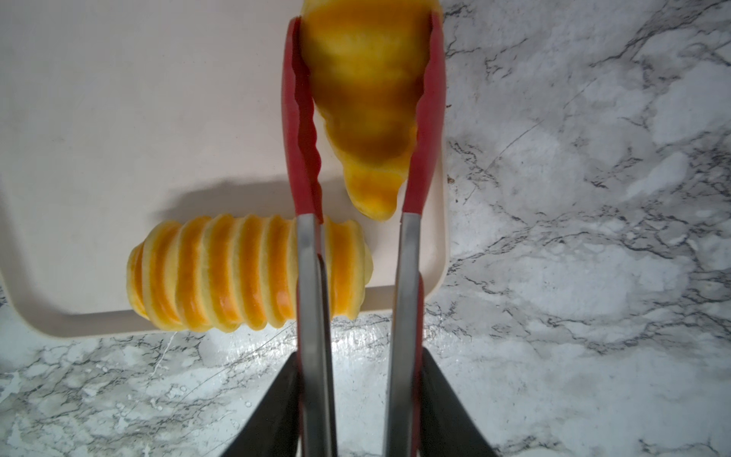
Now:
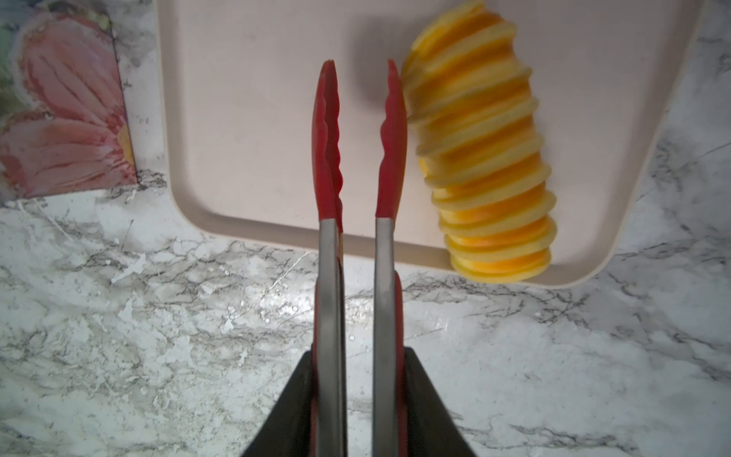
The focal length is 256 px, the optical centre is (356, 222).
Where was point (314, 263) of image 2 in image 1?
[188, 336]
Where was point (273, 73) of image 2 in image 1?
[89, 168]
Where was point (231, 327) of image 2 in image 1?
[125, 424]
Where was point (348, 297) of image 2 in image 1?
[231, 365]
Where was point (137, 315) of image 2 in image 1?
[26, 437]
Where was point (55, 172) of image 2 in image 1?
out of view
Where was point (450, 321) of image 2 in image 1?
[337, 362]
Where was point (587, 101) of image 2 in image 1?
hidden
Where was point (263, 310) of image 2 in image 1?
[152, 398]
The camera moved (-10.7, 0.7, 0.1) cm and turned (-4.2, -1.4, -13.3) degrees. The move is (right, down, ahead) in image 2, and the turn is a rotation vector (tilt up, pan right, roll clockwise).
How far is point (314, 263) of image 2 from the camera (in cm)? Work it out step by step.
Match in image 1: (188, 336)
Lens distortion: small
Corrected for the turn = (188, 336) rotated by (4.2, 1.4, 13.3) degrees = (182, 274)
Shift in x = 182 − 314 = -132 px
Pixels from centre = 182 − 356 = -174 px
Depth = (focal length × move right − pixels from centre × move ahead) ÷ shift = (256 × (-10.7) − (-174) × 0.1) ÷ (-132) = (-2739.2 − (-17.4)) ÷ (-132) = -2721.8 ÷ (-132) = 20.6 cm
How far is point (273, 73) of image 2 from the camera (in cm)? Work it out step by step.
Match in image 1: (89, 168)
Lens distortion: small, but non-square pixels can throw off triangulation
Depth by eye ≈ 17.2 cm
